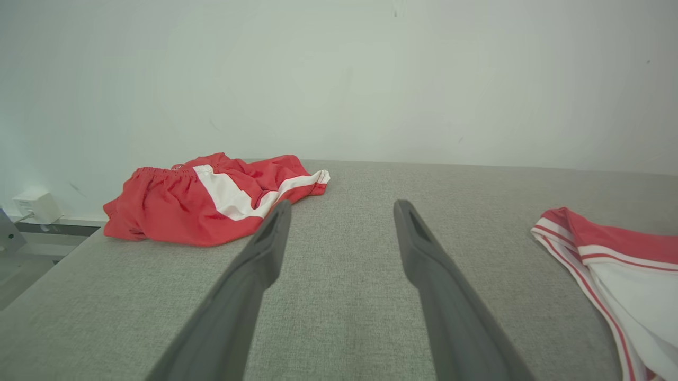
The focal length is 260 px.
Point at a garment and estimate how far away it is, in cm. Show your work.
Position in the image: (201, 202)
Edge pixels: (109, 219), (329, 177)
Span in pixels = √((329 - 109)² + (219 - 177)²) = 224 px
True span ≈ 25.8 cm
Depth = focal length · true span / span in pixels = 260 · 25.8 / 224 = 29.9 cm
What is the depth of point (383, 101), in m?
0.57
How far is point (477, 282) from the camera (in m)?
0.23
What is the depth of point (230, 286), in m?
0.07
